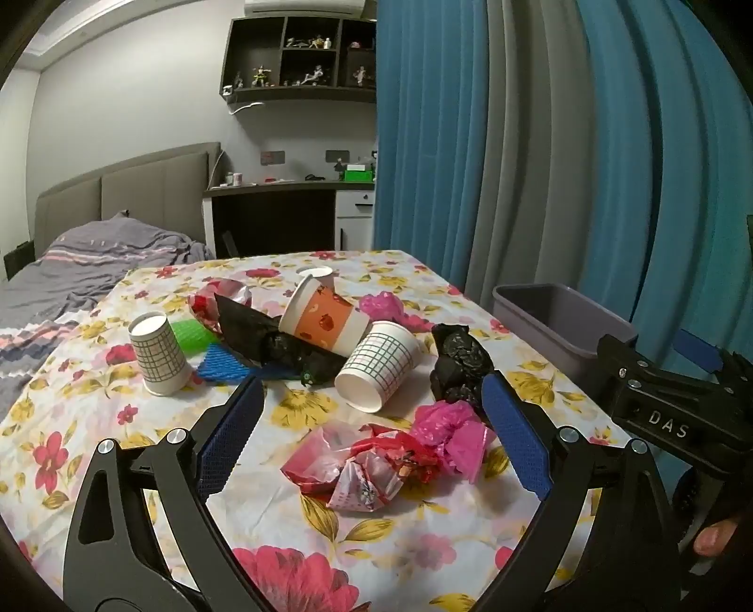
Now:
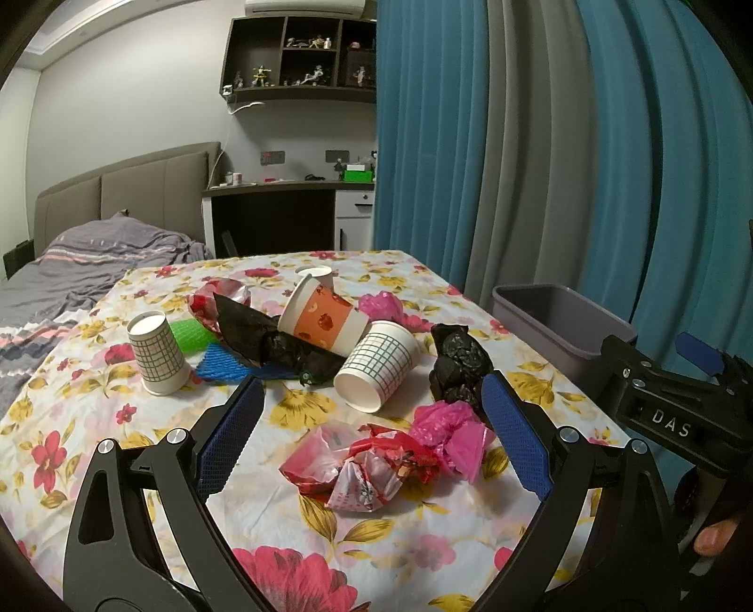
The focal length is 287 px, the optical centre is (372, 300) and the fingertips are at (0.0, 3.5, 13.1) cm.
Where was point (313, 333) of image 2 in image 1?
[314, 333]
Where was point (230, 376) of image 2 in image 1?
[231, 376]
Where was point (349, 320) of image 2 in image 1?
[350, 321]
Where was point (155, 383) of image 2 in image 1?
[156, 383]
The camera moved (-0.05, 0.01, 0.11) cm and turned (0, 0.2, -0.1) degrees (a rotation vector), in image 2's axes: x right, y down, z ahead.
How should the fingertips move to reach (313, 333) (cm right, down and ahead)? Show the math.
Match in image 1: (314, 333)
Lens distortion: small
Without the rotation = (314, 333) rotated by (0, -0.2, 0.1) degrees = (313, 333)
Parallax in x = 313 − 313 = 0 px, too small to triangulate
Estimated depth ≈ 28.7 cm
Right of the camera = (x − centre x) × depth / focal length = (313 − 372) × 28.7 / 287 = -5.9 cm
Down from the camera = (y − centre y) × depth / focal length = (333 − 300) × 28.7 / 287 = 3.3 cm
Offset = (right, down, depth) − fingertips = (-5.9, 3.3, 28.7) − (0.0, 3.5, 13.1) = (-5.9, -0.2, 15.6) cm
Between the fingers? no
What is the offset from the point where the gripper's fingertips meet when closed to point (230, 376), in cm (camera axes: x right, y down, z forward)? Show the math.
Match in image 1: (231, 376)
Lens distortion: too large to triangulate
Estimated depth ≈ 27.9 cm
Right of the camera ≈ -15.6 cm
Down from the camera ≈ 8.4 cm
Offset = (right, down, depth) − fingertips = (-15.6, 8.4, 27.9) − (0.0, 3.5, 13.1) = (-15.6, 4.9, 14.8) cm
Between the fingers? no
